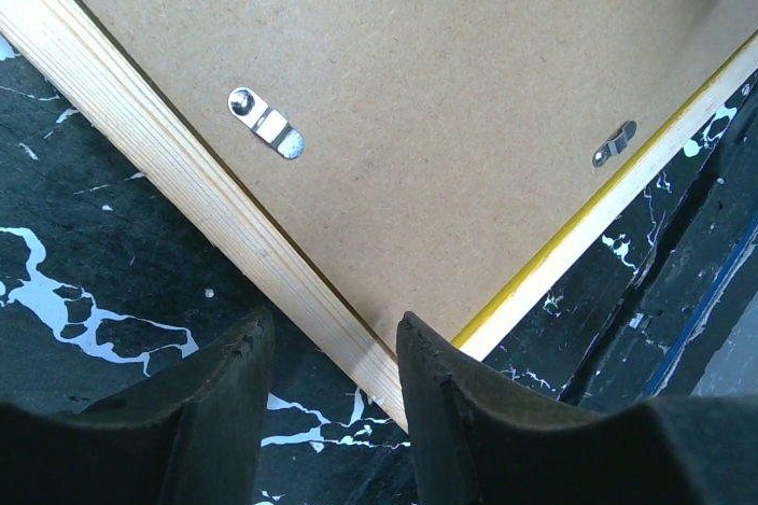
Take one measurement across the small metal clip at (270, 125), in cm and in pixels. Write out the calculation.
Physical size ~ 2.5 cm
Opposite edges: (230, 92), (302, 152)
Size in pixels = sqrt((302 - 230)**2 + (152 - 92)**2) = 94 px
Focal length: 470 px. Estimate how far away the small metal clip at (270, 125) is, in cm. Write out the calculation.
Distance = focal length * physical size / size in pixels = 470 * 2.5 / 94 = 12.5 cm
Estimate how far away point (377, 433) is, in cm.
20.3
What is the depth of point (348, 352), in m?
0.159
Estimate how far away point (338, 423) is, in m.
0.190
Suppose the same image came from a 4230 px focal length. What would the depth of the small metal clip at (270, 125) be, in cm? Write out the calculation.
Distance = focal length * physical size / size in pixels = 4230 * 2.5 / 94 = 112.5 cm
